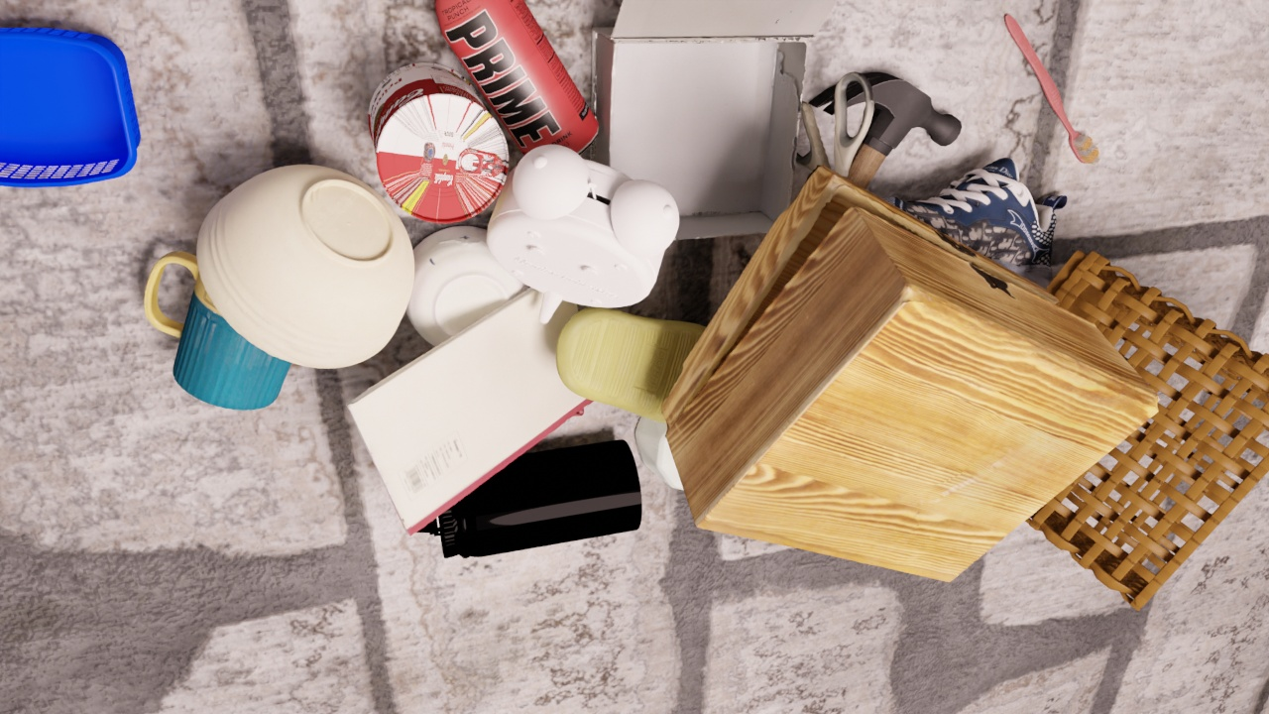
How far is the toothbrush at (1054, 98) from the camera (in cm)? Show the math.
Edge pixels: (1004, 18), (1095, 162)
Actual span across the view ≈ 15.6 cm
Apparent span = sqrt((1095 - 1004)^2 + (162 - 18)^2) = 170 px
Focal length ≈ 910 px
Depth = focal length * actual span / apparent span = 910 * 15.6 / 170 = 83.5 cm
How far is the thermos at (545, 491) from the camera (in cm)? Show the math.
Edge pixels: (422, 530), (641, 492)
Actual span across the view ≈ 20.2 cm
Apparent span = sqrt((641 - 422)^2 + (530 - 492)^2) = 222 px
Depth = focal length * actual span / apparent span = 910 * 20.2 / 222 = 82.8 cm
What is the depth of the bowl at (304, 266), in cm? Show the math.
Edge pixels: (197, 266), (414, 266)
Actual span across the view ≈ 15.1 cm
Apparent span = 414 - 197 = 217 px
Depth = focal length * actual span / apparent span = 910 * 15.1 / 217 = 63.3 cm
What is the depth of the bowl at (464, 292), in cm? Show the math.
Edge pixels: (406, 314), (493, 257)
Actual span across the view ≈ 8.4 cm
Apparent span = sqrt((493 - 406)^2 + (314 - 257)^2) = 104 px
Depth = focal length * actual span / apparent span = 910 * 8.4 / 104 = 73.5 cm
